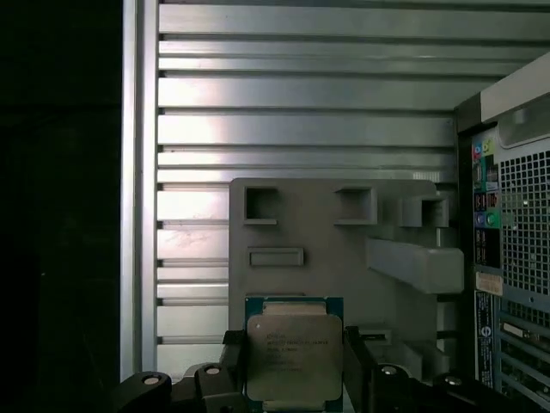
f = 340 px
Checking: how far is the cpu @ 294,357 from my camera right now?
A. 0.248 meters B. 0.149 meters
B

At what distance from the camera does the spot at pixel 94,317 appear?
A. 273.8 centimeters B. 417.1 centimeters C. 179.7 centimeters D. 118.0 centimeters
D

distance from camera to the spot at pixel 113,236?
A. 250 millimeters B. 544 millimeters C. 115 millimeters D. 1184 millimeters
D

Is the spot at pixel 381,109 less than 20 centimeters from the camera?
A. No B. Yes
A

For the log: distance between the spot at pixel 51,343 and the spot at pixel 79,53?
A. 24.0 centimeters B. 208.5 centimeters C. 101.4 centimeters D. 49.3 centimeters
C

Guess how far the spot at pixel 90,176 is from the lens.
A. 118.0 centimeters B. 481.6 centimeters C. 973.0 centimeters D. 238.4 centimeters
A

